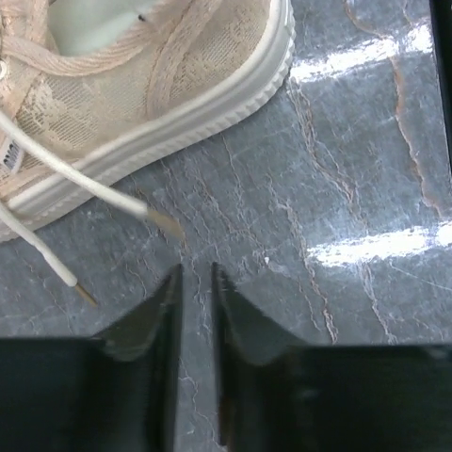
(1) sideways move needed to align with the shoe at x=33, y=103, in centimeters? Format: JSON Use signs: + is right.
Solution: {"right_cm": -5.7}
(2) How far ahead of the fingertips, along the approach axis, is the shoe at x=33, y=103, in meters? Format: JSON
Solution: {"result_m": 0.035}
